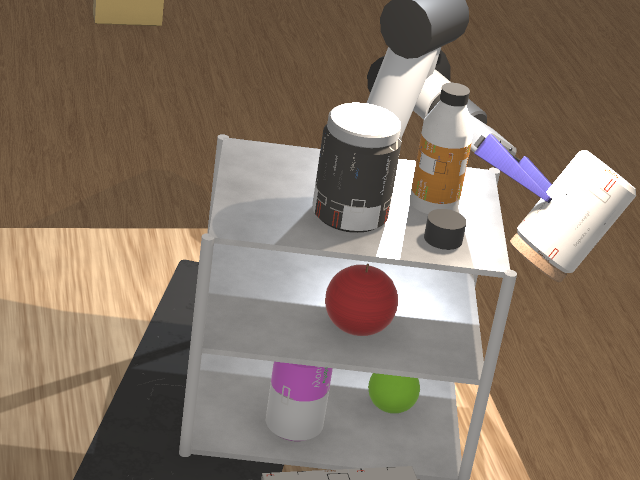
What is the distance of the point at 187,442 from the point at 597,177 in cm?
57.8

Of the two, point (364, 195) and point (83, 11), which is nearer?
point (364, 195)

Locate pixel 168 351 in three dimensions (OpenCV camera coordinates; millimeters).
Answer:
(-185, 136, 1917)

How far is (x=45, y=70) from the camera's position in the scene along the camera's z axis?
3951 mm

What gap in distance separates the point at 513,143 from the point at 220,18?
0.946 meters

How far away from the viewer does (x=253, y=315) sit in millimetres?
1746

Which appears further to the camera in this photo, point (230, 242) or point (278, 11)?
point (278, 11)

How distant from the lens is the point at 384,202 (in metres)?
1.644

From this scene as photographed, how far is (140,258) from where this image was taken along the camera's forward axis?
208.7cm

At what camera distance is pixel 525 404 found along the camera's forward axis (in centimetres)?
300.9

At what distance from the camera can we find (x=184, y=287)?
2040mm

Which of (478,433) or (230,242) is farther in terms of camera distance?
(478,433)

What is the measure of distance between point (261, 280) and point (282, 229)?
0.591ft

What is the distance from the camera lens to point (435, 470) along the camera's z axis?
69.98 inches

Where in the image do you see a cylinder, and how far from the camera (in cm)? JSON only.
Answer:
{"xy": [445, 229], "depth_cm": 163.6}

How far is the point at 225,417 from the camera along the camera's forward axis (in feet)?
5.939

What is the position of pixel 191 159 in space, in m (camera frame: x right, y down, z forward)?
(-0.299, -0.187, 3.658)

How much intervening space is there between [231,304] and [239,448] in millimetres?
162
